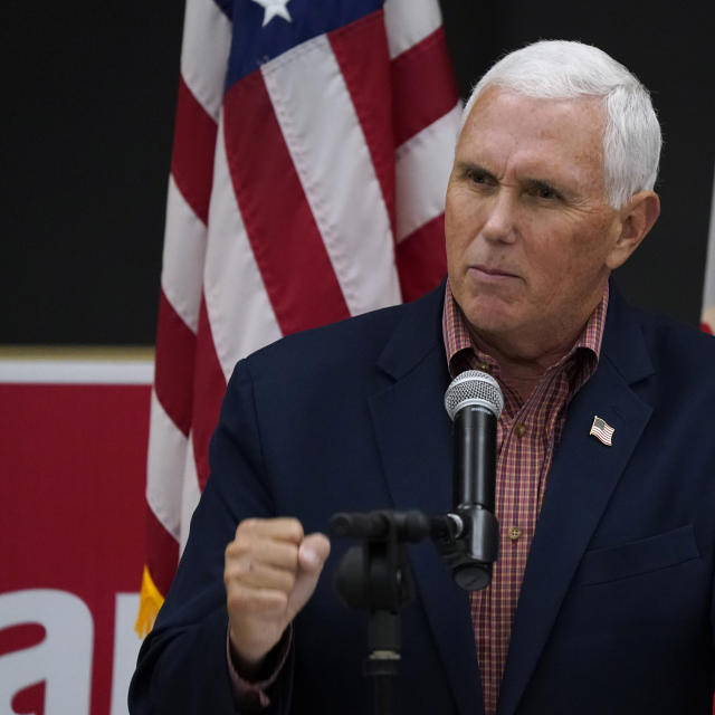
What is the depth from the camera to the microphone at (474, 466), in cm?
667.7
